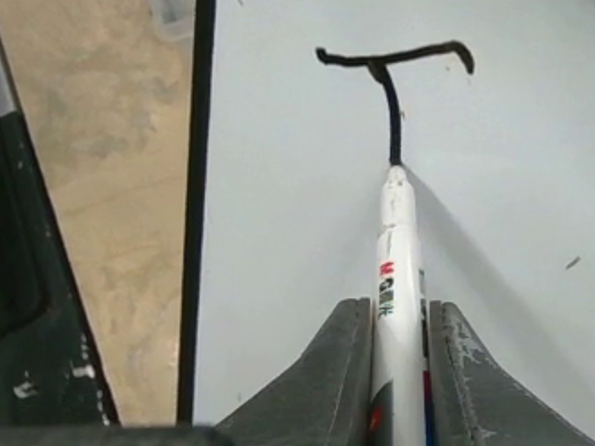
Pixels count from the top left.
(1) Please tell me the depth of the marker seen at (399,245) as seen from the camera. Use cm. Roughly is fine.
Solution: 15
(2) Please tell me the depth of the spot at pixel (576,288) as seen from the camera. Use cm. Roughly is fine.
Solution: 17
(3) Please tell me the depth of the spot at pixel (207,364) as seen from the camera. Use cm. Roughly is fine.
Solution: 21
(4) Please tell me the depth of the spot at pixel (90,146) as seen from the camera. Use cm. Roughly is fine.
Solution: 45
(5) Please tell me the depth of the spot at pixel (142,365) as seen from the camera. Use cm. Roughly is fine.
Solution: 39
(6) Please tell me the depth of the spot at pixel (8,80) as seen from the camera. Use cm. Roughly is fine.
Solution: 49
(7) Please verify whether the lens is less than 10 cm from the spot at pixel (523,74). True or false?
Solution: False.
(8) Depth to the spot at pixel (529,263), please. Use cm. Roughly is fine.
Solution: 17
